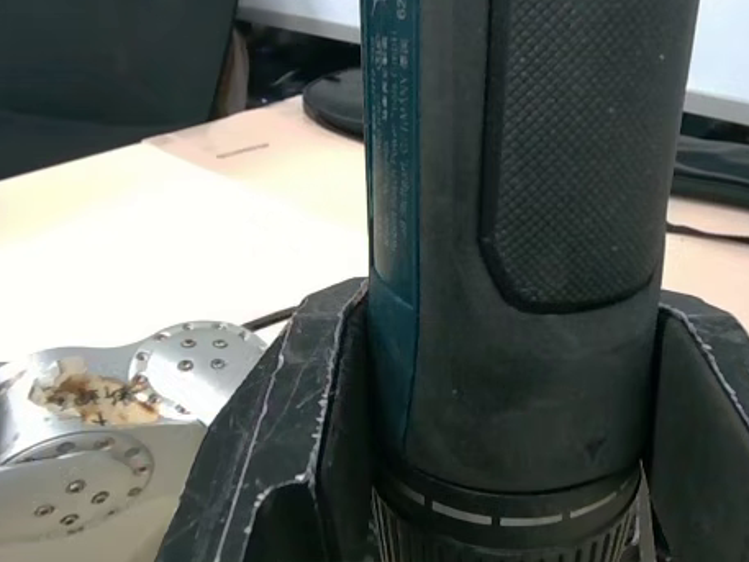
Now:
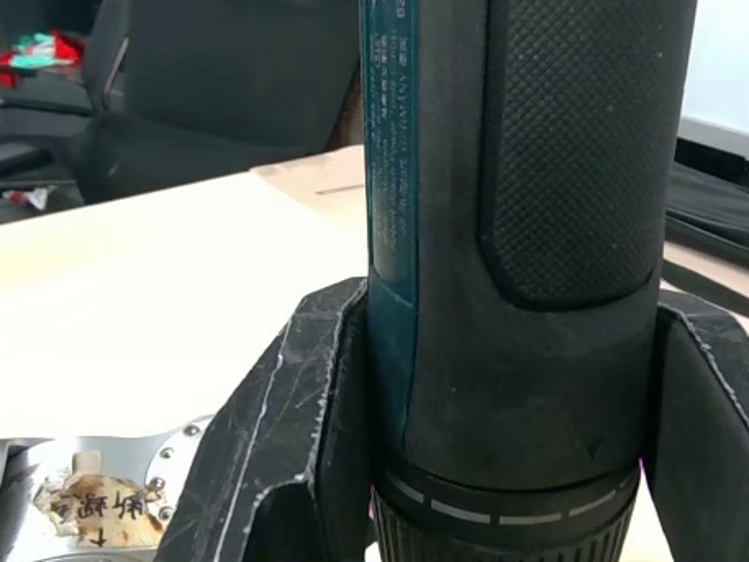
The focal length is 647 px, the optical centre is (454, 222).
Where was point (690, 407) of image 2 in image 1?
on the gripper
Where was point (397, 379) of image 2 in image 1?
on the gripper
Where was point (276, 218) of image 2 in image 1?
[181, 182]
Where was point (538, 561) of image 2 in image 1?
on the gripper
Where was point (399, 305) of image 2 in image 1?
on the gripper
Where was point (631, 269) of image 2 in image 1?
on the gripper
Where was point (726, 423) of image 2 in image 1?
on the gripper
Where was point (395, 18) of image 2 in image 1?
on the gripper
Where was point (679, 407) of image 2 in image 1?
on the gripper
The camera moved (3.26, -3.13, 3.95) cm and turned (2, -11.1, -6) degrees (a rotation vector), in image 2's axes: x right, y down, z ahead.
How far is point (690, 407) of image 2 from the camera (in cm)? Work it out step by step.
In image 1: it moves with the camera, so can't triangulate
Depth ≈ 7.1 cm
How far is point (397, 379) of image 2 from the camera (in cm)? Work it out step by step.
In image 1: it moves with the camera, so can't triangulate
Depth ≈ 7.3 cm
